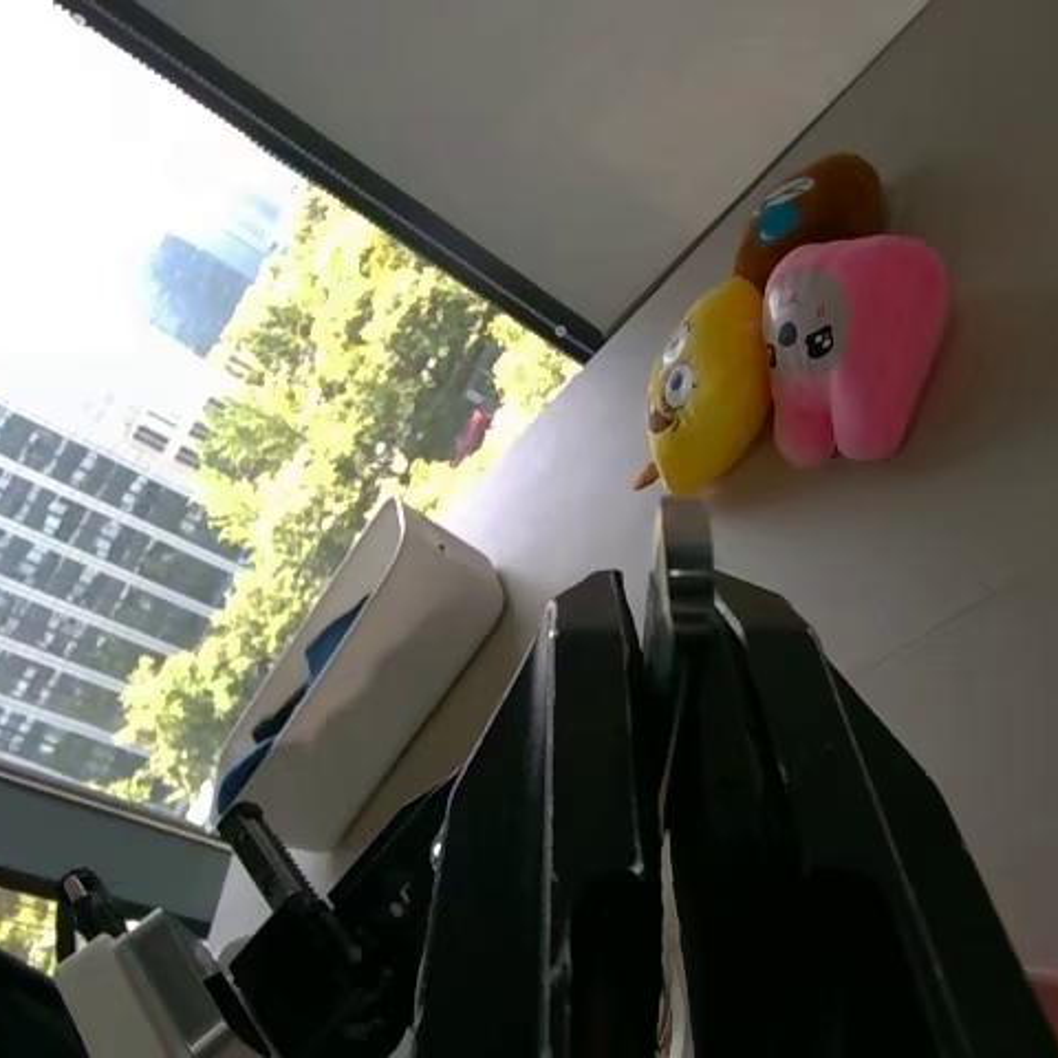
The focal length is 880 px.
Query: Jaw opening for the pink plush toy at 854,309 in centimetres?
Result: 6.7
Query: Please tell me the depth of the pink plush toy at 854,309 as seen from the camera. Answer in centimetres.
Result: 33.5
